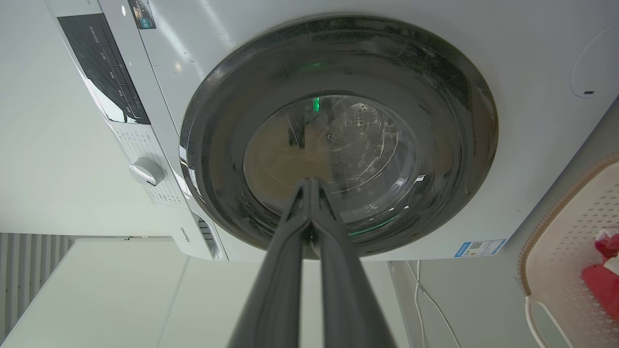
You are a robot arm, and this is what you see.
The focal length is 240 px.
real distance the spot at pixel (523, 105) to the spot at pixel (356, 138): 27.0 cm.
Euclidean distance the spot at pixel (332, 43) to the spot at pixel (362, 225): 38.9 cm.
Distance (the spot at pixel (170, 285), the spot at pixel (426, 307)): 152.9 cm.
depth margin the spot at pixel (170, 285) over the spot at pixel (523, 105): 117.8 cm.
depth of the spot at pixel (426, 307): 109.4 cm.
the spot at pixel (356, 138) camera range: 44.0 cm.
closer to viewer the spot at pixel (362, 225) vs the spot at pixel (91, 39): The spot at pixel (91, 39).
